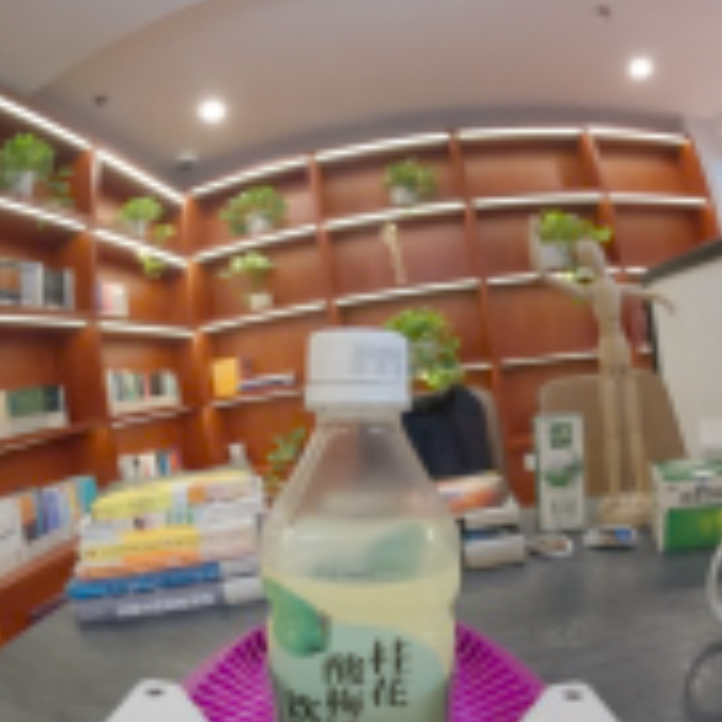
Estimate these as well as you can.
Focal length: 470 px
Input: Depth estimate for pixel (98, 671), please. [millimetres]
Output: Its depth is about 267 mm.
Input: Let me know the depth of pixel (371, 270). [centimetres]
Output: It's 258.1 cm away.
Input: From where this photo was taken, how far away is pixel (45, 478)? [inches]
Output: About 61.7 in from the camera.
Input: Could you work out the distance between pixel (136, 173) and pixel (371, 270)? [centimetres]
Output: My estimate is 143.0 cm.
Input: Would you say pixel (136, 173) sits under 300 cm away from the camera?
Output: Yes
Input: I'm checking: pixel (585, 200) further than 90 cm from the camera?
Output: Yes
